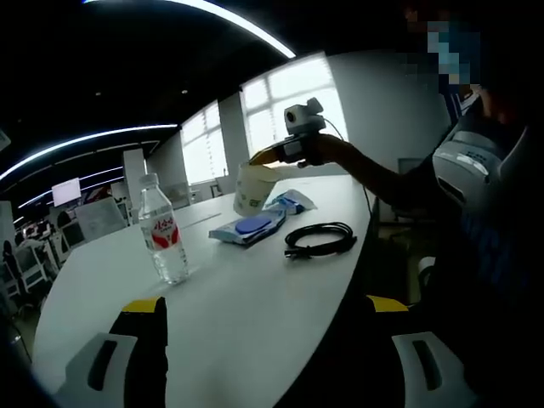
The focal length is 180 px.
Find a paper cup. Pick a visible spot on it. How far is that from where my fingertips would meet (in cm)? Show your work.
Where the fingertips would meet: pixel (266, 285), depth ≈ 12.4 cm
Paper cup: pixel (256, 182), depth ≈ 28.8 cm
Ahead = object depth - fingertip depth = 28.8 - 12.4 = 16.4 cm
Right of the fingertips ≈ -2.0 cm
Down from the fingertips ≈ -10.5 cm
Distance = sqrt(ahead^2 + right^2 + down^2) = sqrt(16.4^2 + (-2.0)^2 + (-10.5)^2) = 19.6 cm
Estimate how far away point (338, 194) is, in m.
0.77
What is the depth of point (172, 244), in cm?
24.2
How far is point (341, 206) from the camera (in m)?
0.57
